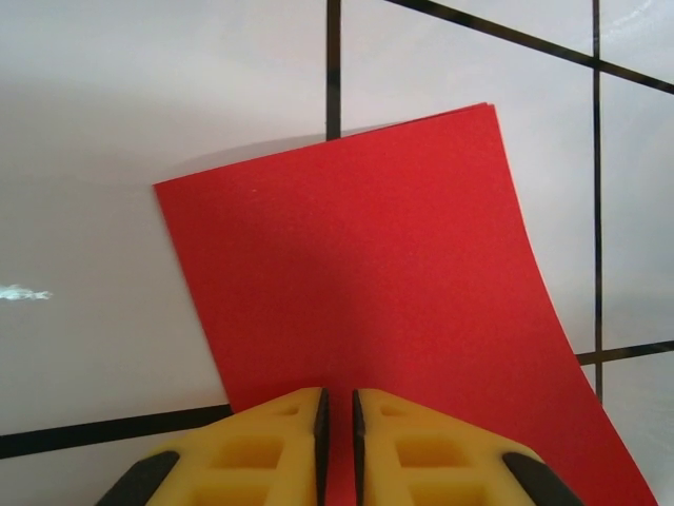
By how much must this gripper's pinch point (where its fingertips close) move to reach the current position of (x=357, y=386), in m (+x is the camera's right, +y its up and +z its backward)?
(0.004, 0.003, -0.005)

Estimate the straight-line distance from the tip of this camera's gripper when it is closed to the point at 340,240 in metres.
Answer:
0.038

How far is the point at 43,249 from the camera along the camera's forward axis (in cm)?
7.3

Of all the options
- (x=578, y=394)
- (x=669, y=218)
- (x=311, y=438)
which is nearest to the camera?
(x=311, y=438)

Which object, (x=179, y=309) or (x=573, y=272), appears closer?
(x=179, y=309)

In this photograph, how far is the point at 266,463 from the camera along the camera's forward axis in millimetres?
72

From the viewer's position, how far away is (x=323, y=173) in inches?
3.78

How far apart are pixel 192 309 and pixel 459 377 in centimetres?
7.2

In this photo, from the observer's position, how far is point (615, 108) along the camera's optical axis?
0.479ft

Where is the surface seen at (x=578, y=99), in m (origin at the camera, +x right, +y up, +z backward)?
(0.081, 0.052, -0.137)

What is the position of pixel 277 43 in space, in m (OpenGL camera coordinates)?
(-0.013, 0.047, -0.092)

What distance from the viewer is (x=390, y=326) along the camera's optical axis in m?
0.103

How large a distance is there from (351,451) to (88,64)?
0.097m

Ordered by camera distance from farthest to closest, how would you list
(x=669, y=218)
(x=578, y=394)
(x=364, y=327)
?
(x=669, y=218)
(x=578, y=394)
(x=364, y=327)

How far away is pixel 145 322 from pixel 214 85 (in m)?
0.050

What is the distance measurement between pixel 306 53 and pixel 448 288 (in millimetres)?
68

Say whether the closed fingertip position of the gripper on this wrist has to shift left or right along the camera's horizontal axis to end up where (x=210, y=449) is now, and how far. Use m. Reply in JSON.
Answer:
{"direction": "left", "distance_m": 0.021}

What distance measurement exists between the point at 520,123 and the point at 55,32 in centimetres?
11.8

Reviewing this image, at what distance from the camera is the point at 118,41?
0.258 feet

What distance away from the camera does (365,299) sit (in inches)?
3.94

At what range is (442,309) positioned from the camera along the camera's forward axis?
0.361 feet

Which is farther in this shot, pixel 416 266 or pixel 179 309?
pixel 416 266

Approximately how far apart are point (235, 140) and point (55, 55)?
1.36 inches

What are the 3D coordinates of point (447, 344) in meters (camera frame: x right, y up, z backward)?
(0.030, -0.023, -0.110)

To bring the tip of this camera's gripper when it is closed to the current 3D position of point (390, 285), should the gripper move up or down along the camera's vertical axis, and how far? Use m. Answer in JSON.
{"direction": "up", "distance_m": 0.027}

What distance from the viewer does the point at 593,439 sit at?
0.134 m

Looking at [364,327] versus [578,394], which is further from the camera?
[578,394]
